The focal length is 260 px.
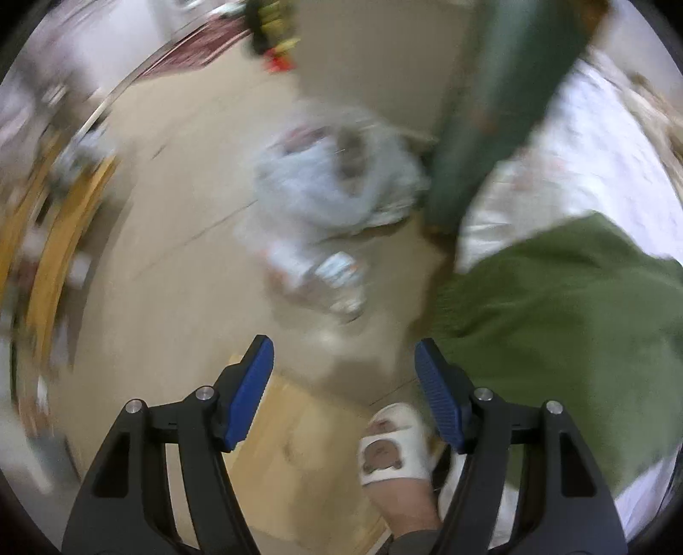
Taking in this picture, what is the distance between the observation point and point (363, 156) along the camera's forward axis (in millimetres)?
512

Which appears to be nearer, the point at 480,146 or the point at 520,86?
the point at 520,86

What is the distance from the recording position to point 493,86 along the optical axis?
23.0 centimetres

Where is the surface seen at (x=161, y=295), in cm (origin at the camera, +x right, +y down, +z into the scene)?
(-48.9, 5.6, 58.4)

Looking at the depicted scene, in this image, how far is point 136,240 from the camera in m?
0.626

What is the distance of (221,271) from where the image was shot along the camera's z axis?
1.985 feet

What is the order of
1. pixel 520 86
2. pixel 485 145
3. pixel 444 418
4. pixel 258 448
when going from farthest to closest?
pixel 258 448 > pixel 485 145 > pixel 520 86 > pixel 444 418

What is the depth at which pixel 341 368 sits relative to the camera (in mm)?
545

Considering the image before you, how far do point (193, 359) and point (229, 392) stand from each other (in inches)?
23.36

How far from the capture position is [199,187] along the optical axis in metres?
0.678

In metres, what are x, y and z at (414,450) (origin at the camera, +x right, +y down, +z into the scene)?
(0.105, 0.258, 0.313)

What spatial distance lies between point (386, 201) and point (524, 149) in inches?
13.31

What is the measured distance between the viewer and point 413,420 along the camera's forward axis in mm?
354

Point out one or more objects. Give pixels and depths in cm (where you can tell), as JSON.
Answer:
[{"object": "red rug", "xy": [201, 47]}, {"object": "beige floor", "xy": [162, 265], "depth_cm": 60.7}, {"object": "white plastic bag", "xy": [333, 188], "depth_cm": 48.9}]

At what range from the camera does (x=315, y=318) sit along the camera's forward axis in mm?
575

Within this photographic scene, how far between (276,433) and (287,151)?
0.600 m

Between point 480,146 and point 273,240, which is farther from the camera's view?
point 273,240

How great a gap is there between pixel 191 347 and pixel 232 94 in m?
0.949
